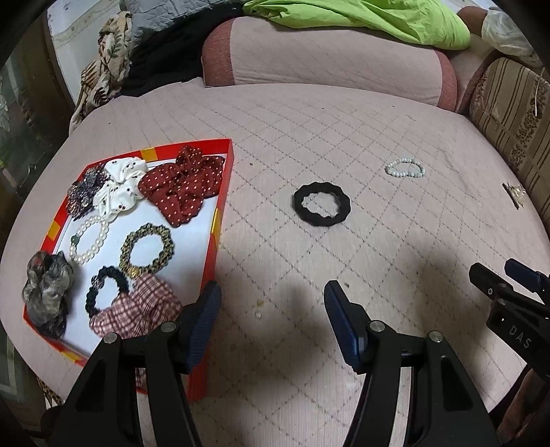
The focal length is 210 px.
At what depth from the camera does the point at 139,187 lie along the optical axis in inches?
7.23

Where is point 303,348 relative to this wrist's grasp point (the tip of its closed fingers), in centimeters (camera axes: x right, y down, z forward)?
(2.1, 5.1, 0.6)

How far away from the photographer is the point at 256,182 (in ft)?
0.767

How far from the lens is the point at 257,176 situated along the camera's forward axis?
23.8 cm

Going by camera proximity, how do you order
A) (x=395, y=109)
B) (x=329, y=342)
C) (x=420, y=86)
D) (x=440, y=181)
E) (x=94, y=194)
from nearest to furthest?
(x=329, y=342)
(x=94, y=194)
(x=440, y=181)
(x=395, y=109)
(x=420, y=86)

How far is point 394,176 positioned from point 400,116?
0.727 feet

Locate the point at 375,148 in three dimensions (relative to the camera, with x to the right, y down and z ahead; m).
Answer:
(0.150, -0.122, 0.271)

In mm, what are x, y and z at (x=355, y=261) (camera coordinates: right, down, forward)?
(72, 28, 177)

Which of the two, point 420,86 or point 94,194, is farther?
point 420,86

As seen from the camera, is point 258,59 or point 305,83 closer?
point 258,59

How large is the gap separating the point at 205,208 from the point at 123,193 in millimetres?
96

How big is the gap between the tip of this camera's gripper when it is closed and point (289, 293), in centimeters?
3.7

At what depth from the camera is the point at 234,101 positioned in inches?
14.47

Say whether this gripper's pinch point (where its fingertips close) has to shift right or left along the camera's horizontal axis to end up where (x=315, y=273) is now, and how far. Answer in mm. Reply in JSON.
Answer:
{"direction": "right", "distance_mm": 35}

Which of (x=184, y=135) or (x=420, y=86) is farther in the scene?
(x=420, y=86)

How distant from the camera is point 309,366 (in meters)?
0.128

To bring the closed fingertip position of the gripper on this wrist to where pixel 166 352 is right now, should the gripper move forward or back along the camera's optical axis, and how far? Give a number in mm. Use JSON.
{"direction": "back", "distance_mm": 72}

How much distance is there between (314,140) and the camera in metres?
0.278

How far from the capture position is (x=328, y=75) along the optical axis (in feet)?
1.429

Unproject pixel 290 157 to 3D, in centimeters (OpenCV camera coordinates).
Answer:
(2.1, -9.3, 25.8)

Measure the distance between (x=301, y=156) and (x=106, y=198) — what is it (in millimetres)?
243

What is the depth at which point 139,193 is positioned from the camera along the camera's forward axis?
0.198 meters

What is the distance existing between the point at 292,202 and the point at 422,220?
153 millimetres

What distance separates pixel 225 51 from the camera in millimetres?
399

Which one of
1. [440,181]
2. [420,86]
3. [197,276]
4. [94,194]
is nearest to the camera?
[197,276]

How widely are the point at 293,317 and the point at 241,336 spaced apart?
4.2 centimetres

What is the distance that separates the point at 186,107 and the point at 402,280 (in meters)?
0.484
